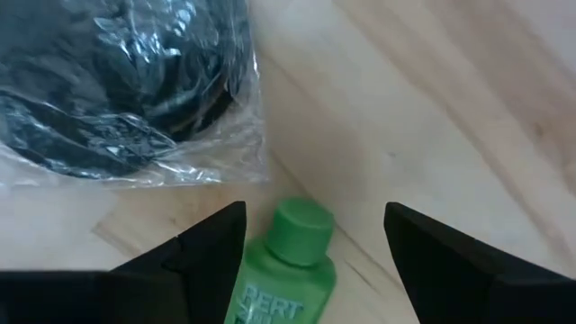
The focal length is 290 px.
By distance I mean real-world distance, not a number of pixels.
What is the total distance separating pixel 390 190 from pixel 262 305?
6.4cm

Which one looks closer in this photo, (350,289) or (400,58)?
(400,58)

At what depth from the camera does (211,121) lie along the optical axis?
102 mm

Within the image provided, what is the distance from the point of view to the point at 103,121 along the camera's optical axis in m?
0.099

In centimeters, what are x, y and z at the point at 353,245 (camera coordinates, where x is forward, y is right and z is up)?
(12.1, 2.7, -3.4)

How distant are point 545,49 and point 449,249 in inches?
3.32

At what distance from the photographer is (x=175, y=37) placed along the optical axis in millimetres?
94

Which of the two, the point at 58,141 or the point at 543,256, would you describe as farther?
the point at 543,256

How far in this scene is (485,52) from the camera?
101 mm

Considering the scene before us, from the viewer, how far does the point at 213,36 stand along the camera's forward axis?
0.096m

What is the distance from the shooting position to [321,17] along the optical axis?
9.7 centimetres

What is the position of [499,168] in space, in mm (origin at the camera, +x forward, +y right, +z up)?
(113, 82, -2)

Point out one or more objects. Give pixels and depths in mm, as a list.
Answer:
- wrapped jar [118, 81]: 95 mm

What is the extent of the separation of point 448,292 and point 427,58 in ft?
0.246

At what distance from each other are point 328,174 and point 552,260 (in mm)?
106

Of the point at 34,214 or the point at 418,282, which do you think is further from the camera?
the point at 34,214

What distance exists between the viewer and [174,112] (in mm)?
99

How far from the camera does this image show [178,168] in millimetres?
109
